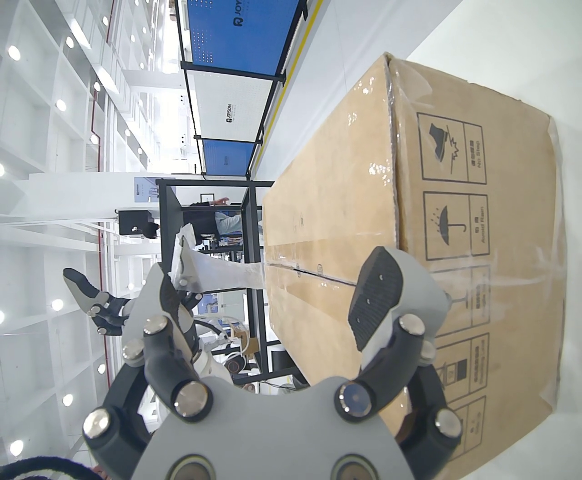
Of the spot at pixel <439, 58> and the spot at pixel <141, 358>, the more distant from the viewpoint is the spot at pixel <439, 58>.
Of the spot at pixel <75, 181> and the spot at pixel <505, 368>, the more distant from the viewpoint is the spot at pixel <75, 181>.
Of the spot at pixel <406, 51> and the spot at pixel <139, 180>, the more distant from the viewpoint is the spot at pixel <139, 180>.
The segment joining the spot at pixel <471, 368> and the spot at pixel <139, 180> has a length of 393.0 cm.
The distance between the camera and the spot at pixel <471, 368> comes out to 12.6 cm.
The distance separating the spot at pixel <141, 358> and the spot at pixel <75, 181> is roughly 421.7 cm.
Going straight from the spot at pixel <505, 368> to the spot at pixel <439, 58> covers 30.3 cm.
